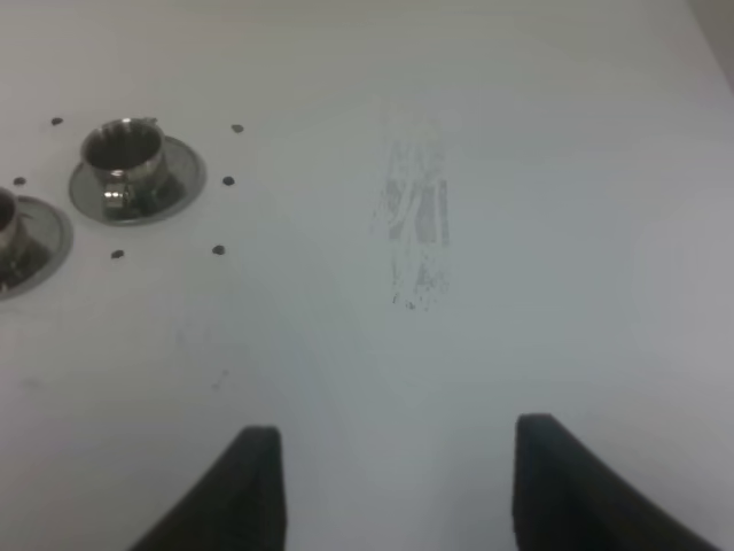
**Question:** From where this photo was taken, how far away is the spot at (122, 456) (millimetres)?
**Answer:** 107 mm

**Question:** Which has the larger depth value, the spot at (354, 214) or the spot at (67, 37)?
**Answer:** the spot at (67, 37)

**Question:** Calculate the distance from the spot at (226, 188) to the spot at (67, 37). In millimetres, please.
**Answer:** 264 mm

